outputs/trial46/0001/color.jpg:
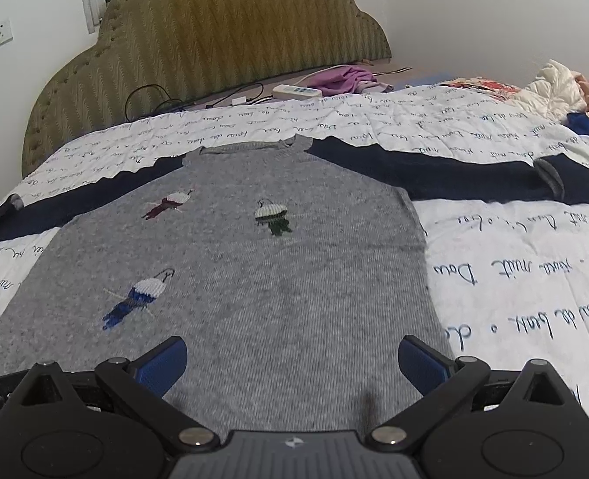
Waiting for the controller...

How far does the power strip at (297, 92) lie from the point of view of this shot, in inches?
approx. 37.3 in
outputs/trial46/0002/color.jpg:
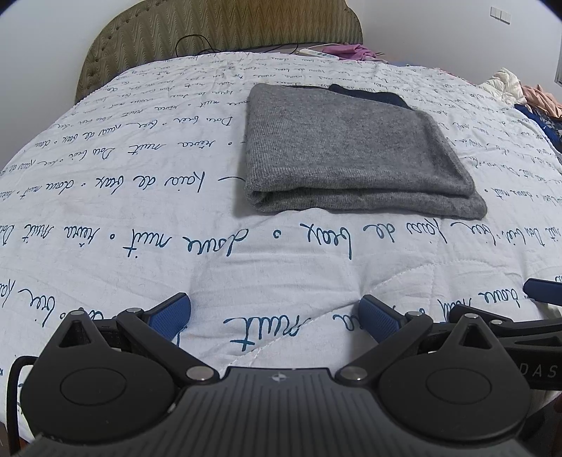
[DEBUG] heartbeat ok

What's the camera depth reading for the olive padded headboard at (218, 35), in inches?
approx. 34.7 in
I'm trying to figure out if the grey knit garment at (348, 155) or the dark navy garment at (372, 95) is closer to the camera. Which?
the grey knit garment
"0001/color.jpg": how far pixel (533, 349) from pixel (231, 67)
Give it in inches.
approx. 53.1 in
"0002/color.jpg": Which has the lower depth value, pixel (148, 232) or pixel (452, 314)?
pixel (452, 314)
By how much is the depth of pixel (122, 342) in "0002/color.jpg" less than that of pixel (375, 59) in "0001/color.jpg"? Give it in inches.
68.2 in
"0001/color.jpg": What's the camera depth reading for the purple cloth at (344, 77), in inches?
approx. 38.1 in
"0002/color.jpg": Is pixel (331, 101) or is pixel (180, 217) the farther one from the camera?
pixel (331, 101)
